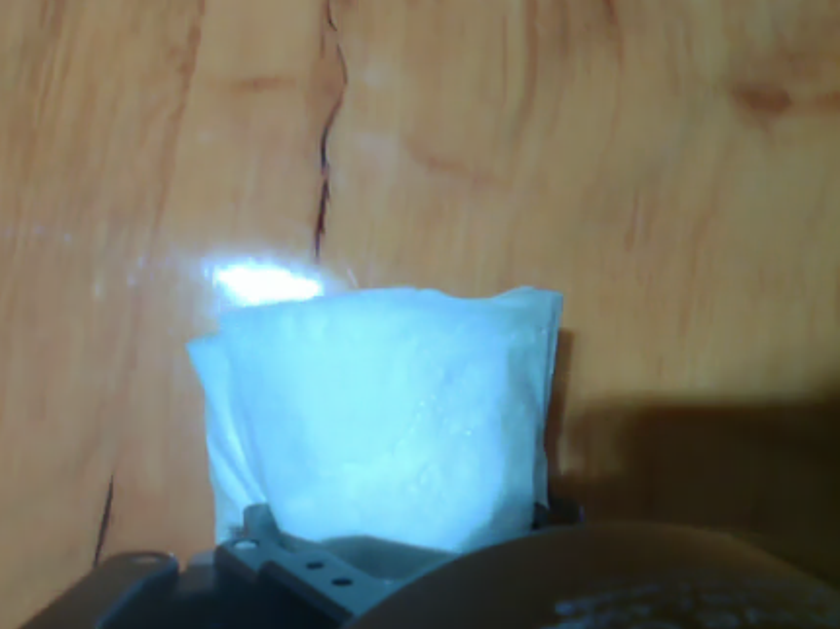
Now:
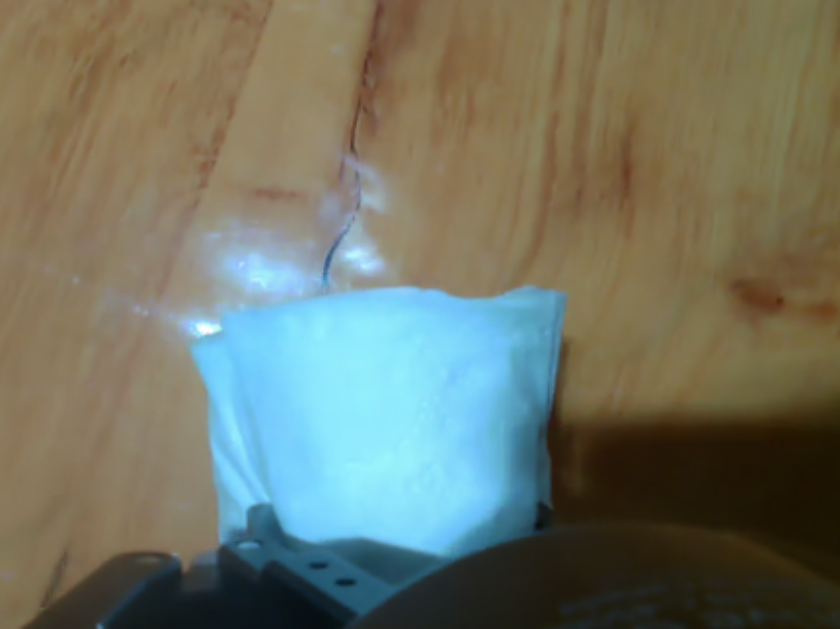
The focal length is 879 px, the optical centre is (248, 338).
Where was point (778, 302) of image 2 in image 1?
[784, 100]
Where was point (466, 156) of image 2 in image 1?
[446, 11]
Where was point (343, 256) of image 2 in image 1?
[338, 136]
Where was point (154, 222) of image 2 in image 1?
[144, 135]
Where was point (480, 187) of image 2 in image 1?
[465, 40]
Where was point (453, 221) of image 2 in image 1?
[443, 78]
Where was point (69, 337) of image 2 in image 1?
[77, 266]
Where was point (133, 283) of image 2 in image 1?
[132, 200]
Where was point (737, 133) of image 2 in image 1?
out of view
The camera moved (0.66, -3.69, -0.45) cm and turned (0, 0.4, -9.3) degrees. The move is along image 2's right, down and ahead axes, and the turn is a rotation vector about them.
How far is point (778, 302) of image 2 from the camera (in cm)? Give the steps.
In image 1: (784, 100)
Lens distortion: small
Corrected for the turn = (784, 100) rotated by (0, -0.4, 9.3) degrees = (807, 190)
Parallax in y = 190 − 302 = -112 px
Pixels from centre = 190 − 338 = -148 px
Depth = (focal length × move down − pixels from centre × move ahead) / parallax = (879 × (-3.69) − (-148) × (-0.45)) / (-112) = (-3243.51 − 66.6) / (-112) = -3310.11 / (-112) = 29.6 cm
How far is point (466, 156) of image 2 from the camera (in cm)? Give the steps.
In image 1: (446, 11)
Lens distortion: small
Corrected for the turn = (446, 11) rotated by (0, -0.4, 9.3) degrees = (490, 47)
Parallax in y = 47 − 156 = -109 px
Pixels from centre = 47 − 338 = -291 px
Depth = (focal length × move down − pixels from centre × move ahead) / parallax = (879 × (-3.69) − (-291) × (-0.45)) / (-109) = (-3243.51 − 130.95) / (-109) = -3374.46 / (-109) = 31.0 cm
